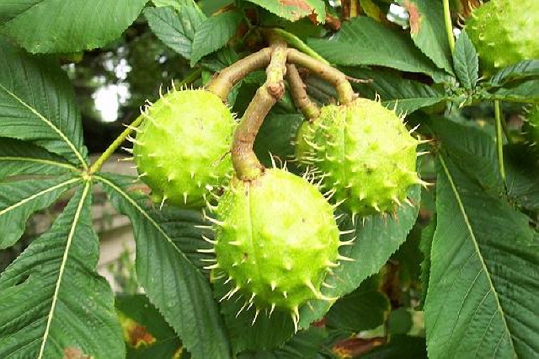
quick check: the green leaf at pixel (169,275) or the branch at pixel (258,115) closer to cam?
The branch.
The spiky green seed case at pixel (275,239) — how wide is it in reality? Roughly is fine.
0.05m.
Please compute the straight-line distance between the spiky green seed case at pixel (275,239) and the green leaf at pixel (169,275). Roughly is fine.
0.11m.
